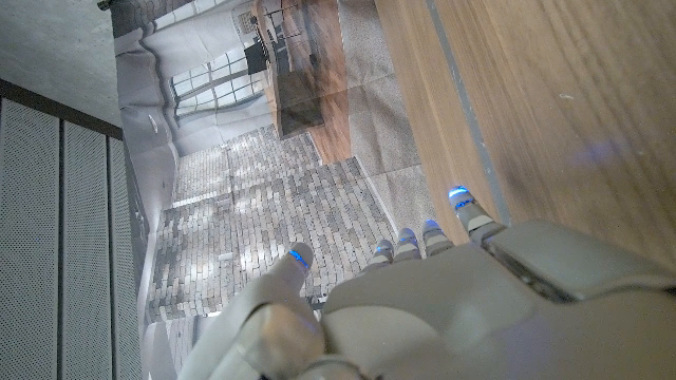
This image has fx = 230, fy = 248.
Range to the spot at pixel (x=100, y=359)?
(A) 109.8 centimetres
(B) 212.1 centimetres
Answer: A
Report the depth value at the spot at pixel (x=427, y=98).
(A) 61.4 centimetres
(B) 34.7 centimetres
(C) 192.6 centimetres
(D) 108.7 centimetres
Answer: B
Could you tell me how far apart the spot at pixel (x=100, y=359) and the spot at pixel (x=190, y=69) really are?
(A) 252.1 centimetres
(B) 130.8 centimetres
Answer: B
Does the spot at pixel (x=519, y=184) appear closer to the camera than the spot at pixel (x=94, y=181) in this picture?
(A) No
(B) Yes
Answer: B
Please report the distance between the lens and the spot at pixel (x=190, y=69).
(A) 68.7 centimetres
(B) 47.1 centimetres
(C) 145.7 centimetres
(D) 100.0 centimetres
Answer: A
